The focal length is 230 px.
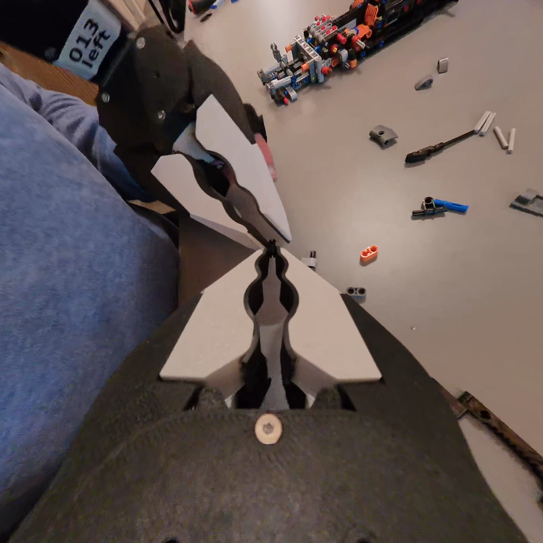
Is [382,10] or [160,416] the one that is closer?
[160,416]

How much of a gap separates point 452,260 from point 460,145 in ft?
0.38

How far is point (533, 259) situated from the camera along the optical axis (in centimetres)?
15.6

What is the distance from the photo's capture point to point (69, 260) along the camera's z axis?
0.569 feet

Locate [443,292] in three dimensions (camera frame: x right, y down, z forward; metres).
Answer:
(0.126, 0.015, 0.167)

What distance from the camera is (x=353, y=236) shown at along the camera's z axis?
0.21m

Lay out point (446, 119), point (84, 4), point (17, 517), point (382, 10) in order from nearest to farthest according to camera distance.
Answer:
point (84, 4)
point (17, 517)
point (446, 119)
point (382, 10)

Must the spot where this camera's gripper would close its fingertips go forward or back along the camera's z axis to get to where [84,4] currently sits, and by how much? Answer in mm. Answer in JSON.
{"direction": "back", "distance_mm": 42}

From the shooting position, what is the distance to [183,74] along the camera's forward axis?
140mm

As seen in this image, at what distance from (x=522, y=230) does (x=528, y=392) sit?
0.11 meters

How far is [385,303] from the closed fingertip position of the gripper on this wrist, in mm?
100

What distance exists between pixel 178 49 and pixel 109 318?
19.3cm

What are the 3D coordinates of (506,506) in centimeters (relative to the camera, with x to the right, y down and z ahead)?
(12.3, 12.4, 12.0)

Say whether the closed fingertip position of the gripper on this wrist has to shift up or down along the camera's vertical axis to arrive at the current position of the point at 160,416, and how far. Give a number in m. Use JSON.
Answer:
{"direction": "down", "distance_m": 0.050}

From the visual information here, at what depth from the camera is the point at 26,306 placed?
0.475 ft

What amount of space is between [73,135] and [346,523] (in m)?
0.38

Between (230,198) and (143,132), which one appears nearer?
(143,132)

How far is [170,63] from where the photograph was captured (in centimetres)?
14.0

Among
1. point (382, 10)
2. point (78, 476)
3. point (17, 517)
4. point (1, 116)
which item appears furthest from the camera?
point (382, 10)

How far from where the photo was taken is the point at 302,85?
0.32m

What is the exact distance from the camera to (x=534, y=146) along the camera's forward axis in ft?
0.60

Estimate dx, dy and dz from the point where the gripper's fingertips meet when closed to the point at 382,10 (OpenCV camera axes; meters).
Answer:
(0.134, -0.303, 0.125)

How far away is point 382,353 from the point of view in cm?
7.1

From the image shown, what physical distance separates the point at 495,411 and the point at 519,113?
0.24 meters

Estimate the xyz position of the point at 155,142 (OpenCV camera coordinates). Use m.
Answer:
(-0.078, -0.087, 0.153)

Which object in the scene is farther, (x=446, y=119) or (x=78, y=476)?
(x=446, y=119)

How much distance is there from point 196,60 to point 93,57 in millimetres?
60
